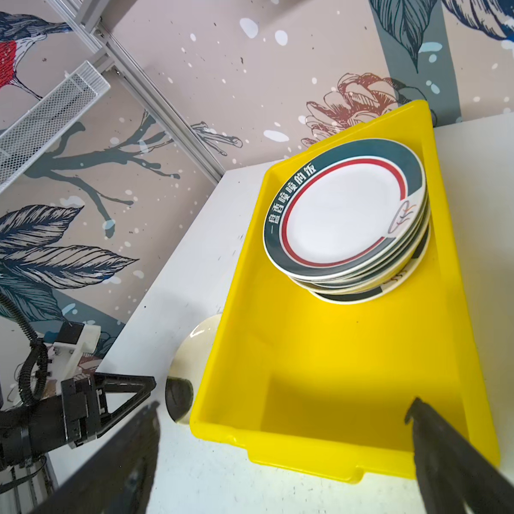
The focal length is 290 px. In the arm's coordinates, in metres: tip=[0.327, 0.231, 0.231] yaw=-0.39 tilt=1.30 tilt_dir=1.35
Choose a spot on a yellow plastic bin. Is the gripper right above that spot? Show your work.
Yellow plastic bin: pixel (318, 372)
Going straight down, the gripper lands at: (395, 479)
Error right in the picture ≈ -0.084 m
Error up in the picture ≈ 0.113 m
Picture right, in the arm's axes = (cos(yaw), sin(yaw)) = (cos(-0.39), sin(-0.39)) = (0.925, -0.380)
Picture up, in the arm's axes = (-sin(yaw), cos(yaw)) = (0.380, 0.925)
Move = error right · picture right + error up · picture up = -0.084 · (0.925, -0.380) + 0.113 · (0.380, 0.925) = (-0.035, 0.136) m
New position = tip + move = (0.327, 0.231) + (-0.035, 0.136) = (0.292, 0.367) m
Distance to move = √((-0.035)² + 0.136²) = 0.140 m
Lined up (within 0.02 m)? 0.140 ≥ 0.02, so no
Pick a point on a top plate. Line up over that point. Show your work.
Top plate: pixel (346, 207)
Going straight down, the gripper lands at: (395, 479)
Error right in the picture ≈ 0.006 m (measured in the arm's xy plane; from this camera angle, the point appears left of the landing spot)
Error up in the picture ≈ 0.262 m
Picture right, in the arm's axes = (cos(yaw), sin(yaw)) = (cos(-0.39), sin(-0.39)) = (0.925, -0.380)
Picture up, in the arm's axes = (-sin(yaw), cos(yaw)) = (0.380, 0.925)
Move = error right · picture right + error up · picture up = 0.006 · (0.925, -0.380) + 0.262 · (0.380, 0.925) = (0.105, 0.240) m
New position = tip + move = (0.327, 0.231) + (0.105, 0.240) = (0.432, 0.471) m
Distance to move = √(0.105² + 0.240²) = 0.262 m
Lined up before the move (within 0.02 m)? 0.262 ≥ 0.02, so no
